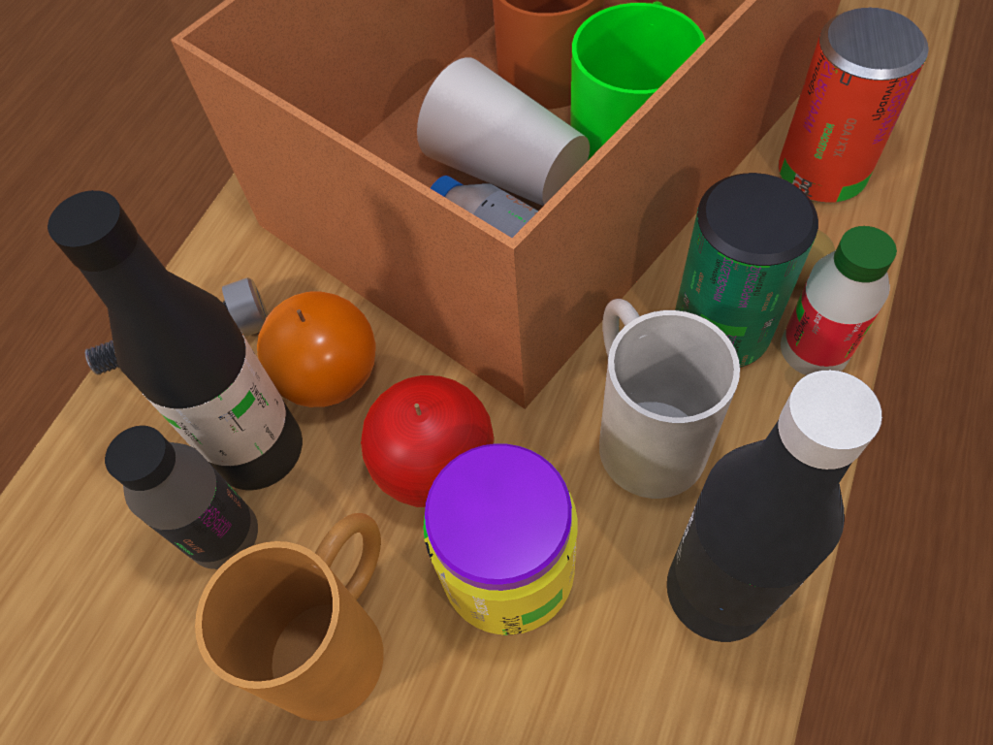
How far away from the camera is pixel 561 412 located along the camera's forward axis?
545 millimetres

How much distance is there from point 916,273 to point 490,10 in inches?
44.54

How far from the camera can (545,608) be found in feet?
1.46

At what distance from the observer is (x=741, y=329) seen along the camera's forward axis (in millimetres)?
506

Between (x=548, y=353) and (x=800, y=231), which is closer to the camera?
(x=800, y=231)

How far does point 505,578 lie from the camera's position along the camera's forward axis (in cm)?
39.0

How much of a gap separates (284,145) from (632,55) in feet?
0.93

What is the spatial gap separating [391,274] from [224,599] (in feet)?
0.74

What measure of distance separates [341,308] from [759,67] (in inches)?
12.46

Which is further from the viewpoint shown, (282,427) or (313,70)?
(313,70)

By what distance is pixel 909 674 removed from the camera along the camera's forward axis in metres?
1.19

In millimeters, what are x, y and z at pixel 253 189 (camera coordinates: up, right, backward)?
(129, -172, -588)

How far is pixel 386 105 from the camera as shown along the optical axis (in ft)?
2.21

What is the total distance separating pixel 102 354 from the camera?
0.56m

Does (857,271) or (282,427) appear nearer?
(857,271)

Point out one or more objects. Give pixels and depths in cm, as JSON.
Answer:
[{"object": "can", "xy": [747, 257], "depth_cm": 45.0}, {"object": "bottle", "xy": [180, 496], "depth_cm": 42.9}]

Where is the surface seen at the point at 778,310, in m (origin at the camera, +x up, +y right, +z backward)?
(0.037, 0.169, -0.501)

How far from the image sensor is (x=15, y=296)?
1.63m
